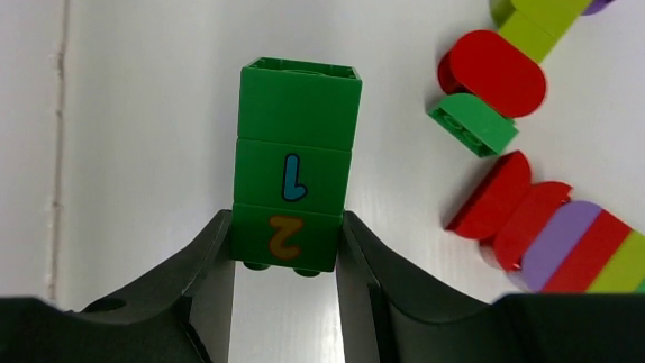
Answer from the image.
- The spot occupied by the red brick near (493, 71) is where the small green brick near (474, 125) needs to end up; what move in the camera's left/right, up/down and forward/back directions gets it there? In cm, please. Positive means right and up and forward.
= (1, 3, 0)
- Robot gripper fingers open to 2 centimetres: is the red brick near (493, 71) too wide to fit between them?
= Yes.
